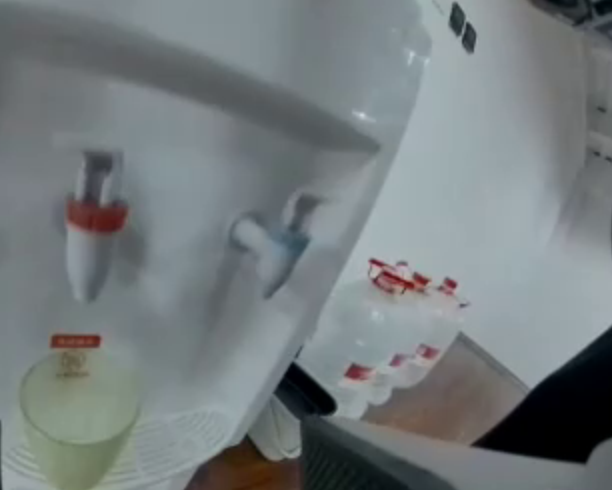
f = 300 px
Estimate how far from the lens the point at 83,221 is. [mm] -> 106
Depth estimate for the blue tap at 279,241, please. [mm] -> 203
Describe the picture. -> A tilted view shows a white water dispenser with two taps, a pale yellow-green cup on its tray, and large clear bottles with red caps standing behind it.
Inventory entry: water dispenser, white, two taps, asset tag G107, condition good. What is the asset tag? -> G107
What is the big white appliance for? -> dispensing drinking water
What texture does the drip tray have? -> slotted, like a grille
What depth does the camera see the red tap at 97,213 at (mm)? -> 109
